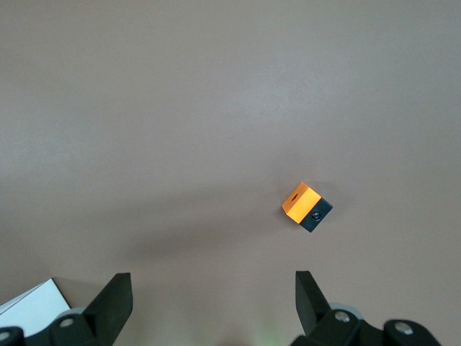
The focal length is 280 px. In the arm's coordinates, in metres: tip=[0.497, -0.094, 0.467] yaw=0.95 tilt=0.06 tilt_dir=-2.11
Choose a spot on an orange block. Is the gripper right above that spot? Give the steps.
Orange block: at (303, 198)
Where the gripper would land: (238, 175)
Error right in the image ≈ 0.131 m
Error up in the image ≈ -0.038 m
Image right, in the arm's axes = (cos(yaw), sin(yaw)) = (cos(0.95), sin(0.95)) = (0.582, 0.813)
Image up, in the arm's axes = (-sin(yaw), cos(yaw)) = (-0.813, 0.582)
Move = error right × image right + error up × image up = 0.131 × (0.582, 0.813) + (-0.038) × (-0.813, 0.582) = (0.107, 0.084) m
Goal = tip + move = (0.497, -0.094) + (0.107, 0.084) = (0.604, -0.010) m
Length of the move = √(0.107² + 0.084²) = 0.136 m
Lined up (within 0.02 m)? 0.136 ≥ 0.02, so no
